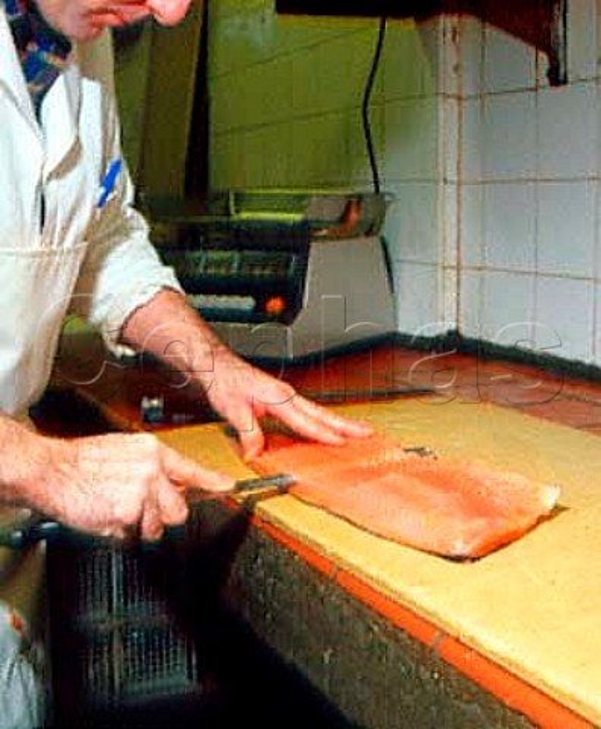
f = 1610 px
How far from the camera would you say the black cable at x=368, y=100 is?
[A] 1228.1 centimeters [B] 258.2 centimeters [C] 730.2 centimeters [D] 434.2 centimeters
B
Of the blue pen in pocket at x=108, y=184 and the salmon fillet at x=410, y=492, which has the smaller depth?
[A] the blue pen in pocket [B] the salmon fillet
B
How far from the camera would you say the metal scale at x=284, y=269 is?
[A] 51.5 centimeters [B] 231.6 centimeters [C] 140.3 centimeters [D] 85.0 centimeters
B
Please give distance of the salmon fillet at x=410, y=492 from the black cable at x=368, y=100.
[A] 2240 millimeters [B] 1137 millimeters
B
